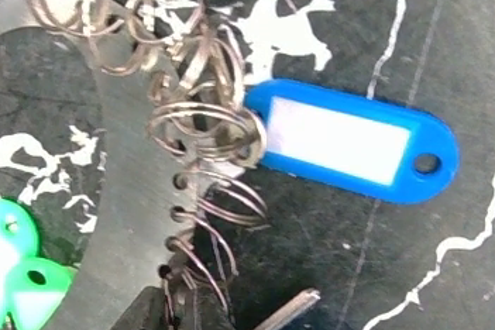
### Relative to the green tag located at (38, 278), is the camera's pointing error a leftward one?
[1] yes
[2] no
2

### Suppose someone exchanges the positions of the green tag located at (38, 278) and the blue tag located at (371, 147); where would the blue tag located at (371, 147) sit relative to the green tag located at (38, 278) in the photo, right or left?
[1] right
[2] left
2

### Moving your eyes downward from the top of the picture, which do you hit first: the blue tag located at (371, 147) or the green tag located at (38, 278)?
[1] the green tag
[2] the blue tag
2

